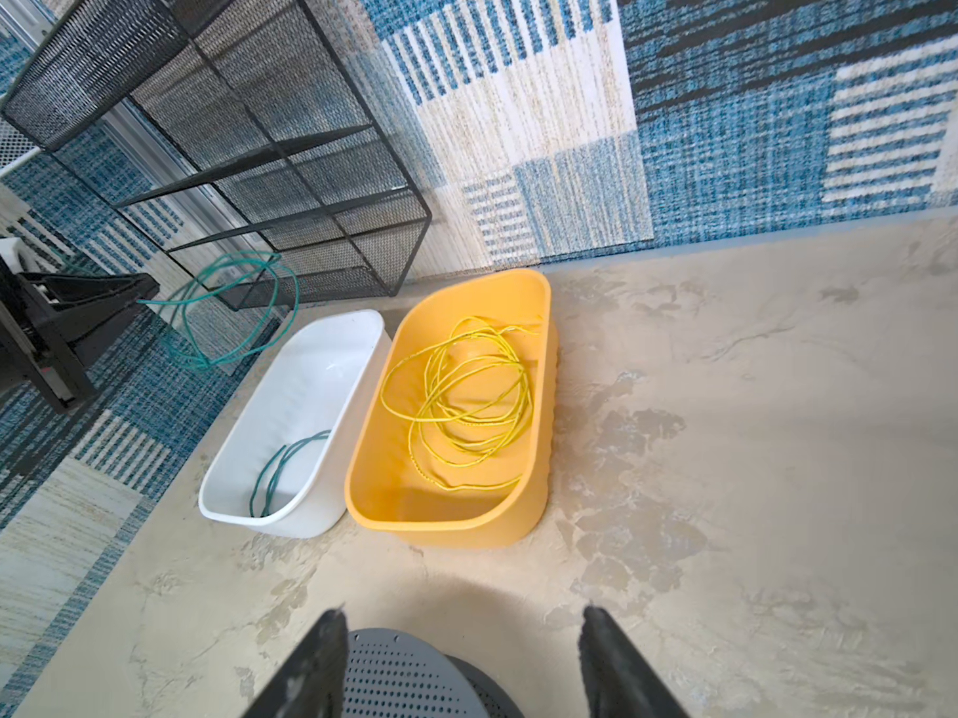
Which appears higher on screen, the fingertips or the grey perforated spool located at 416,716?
The fingertips
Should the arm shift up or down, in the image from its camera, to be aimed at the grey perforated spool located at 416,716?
Down
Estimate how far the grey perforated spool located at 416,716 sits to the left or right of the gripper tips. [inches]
0.9 in to the left
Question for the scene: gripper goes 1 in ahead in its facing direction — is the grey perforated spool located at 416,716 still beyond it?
Yes
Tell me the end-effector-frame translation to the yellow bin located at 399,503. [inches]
2.2 in to the left, 7.0 in down and 9.8 in forward
